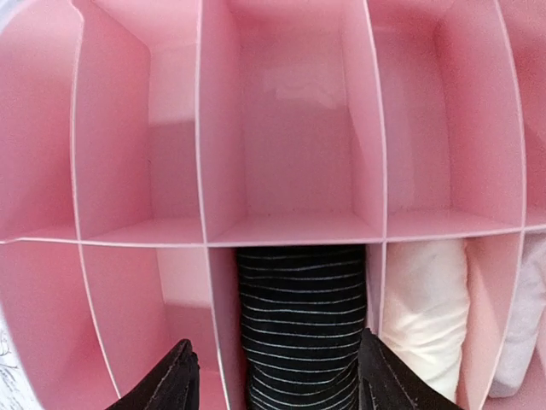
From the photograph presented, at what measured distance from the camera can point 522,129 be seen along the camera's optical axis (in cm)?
8.2

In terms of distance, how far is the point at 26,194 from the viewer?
0.404 feet

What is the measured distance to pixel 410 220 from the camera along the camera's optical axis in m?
0.12

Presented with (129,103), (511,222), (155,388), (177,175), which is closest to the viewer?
(155,388)

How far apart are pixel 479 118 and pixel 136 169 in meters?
0.18

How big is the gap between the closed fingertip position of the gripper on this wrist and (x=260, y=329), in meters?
0.03

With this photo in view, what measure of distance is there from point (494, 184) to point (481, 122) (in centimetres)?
3.0

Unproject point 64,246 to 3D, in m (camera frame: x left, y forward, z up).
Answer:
(0.134, 0.151, -0.028)

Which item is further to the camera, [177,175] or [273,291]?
[177,175]

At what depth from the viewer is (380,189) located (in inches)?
3.78

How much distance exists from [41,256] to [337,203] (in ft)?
0.57

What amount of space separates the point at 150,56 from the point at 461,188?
0.648ft

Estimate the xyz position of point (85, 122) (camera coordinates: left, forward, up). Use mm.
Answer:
(84, 108, 36)

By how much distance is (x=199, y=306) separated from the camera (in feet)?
0.56

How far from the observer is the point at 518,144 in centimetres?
8.5

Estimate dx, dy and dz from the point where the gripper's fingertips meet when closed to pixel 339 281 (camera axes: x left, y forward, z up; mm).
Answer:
(-26, 22, 20)

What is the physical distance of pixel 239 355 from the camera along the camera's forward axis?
0.12 meters

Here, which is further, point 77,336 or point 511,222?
point 77,336

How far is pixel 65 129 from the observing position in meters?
0.15

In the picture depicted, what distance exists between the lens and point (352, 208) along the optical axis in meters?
0.15

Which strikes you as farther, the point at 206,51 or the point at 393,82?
the point at 393,82

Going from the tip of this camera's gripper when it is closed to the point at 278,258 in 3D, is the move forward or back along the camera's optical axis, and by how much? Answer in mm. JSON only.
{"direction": "forward", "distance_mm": 22}

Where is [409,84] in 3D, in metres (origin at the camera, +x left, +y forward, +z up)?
(-0.076, 0.143, 0.067)

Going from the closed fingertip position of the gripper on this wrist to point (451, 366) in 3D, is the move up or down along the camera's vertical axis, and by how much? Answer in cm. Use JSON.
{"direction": "down", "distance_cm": 2.5}

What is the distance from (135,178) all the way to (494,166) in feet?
0.59

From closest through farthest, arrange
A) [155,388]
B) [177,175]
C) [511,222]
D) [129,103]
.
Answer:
1. [155,388]
2. [511,222]
3. [129,103]
4. [177,175]

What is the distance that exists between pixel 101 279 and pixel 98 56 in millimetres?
107
